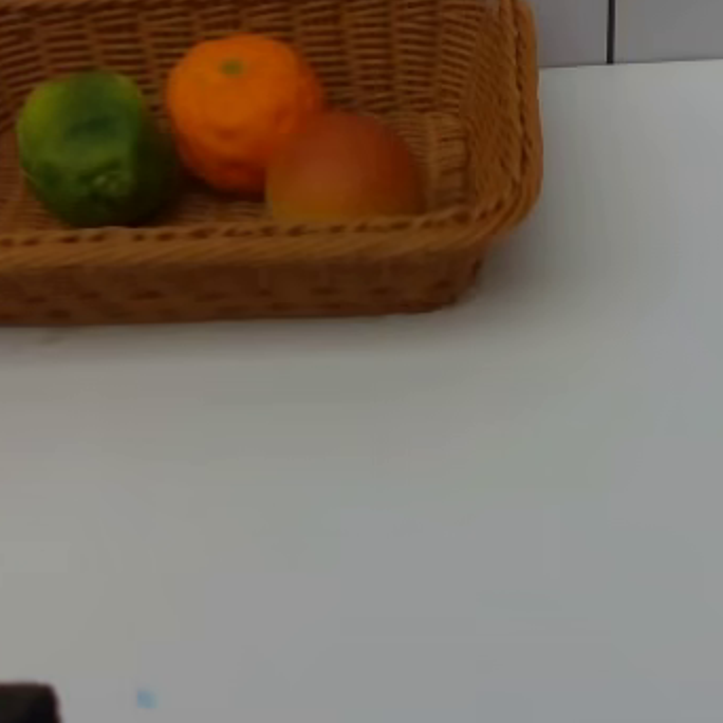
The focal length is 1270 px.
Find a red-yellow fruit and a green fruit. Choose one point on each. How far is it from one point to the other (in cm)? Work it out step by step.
Red-yellow fruit: at (341, 170), depth ≈ 51.9 cm
Green fruit: at (98, 159), depth ≈ 54.0 cm
Difference across the image ≈ 10.5 cm
Depth difference = 54.0 - 51.9 = 2.1 cm
Total distance = sqrt(difference across the image^2 + depth difference^2) = sqrt(10.5^2 + 2.1^2) = 10.7 cm
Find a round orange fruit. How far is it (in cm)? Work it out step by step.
Location: (244, 91)
Edges: (189, 168), (281, 43)
Apparent size = sqrt((281 - 189)^2 + (168 - 43)^2) = 155 px
Physical size ≈ 6.9 cm
Depth = focal length * physical size / apparent size = 1270 * 6.9 / 155 = 56.5 cm
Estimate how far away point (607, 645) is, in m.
0.427
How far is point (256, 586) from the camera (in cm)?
45.3
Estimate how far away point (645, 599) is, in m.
0.439
